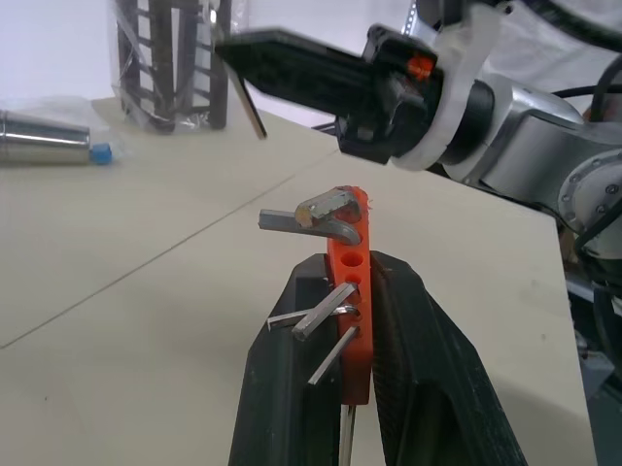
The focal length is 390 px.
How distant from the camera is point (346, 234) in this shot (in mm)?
80

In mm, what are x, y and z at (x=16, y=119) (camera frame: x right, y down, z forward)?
(-337, -134, 434)

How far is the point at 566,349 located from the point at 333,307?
40.3 centimetres

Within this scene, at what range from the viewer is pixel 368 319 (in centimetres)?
7.4

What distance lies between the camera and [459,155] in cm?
20.5

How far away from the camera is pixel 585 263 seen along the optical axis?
21.4cm

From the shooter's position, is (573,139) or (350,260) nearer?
(350,260)

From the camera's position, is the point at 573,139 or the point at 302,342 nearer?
the point at 302,342

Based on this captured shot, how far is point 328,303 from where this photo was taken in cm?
7.2

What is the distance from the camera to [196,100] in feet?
2.082

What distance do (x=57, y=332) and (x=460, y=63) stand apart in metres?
0.307

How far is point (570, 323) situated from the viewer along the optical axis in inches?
16.28

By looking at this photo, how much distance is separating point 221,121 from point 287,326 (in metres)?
0.655

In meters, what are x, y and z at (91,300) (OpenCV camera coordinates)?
(-0.175, 0.052, 0.305)

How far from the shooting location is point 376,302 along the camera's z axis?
0.077 m

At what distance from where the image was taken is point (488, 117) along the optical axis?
193mm

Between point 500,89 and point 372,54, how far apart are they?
0.243 ft

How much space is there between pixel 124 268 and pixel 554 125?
0.337 meters

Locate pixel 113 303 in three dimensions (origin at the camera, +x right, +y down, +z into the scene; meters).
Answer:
(-0.158, 0.054, 0.306)

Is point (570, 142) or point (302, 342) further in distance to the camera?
point (570, 142)

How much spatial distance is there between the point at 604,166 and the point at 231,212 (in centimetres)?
35.9
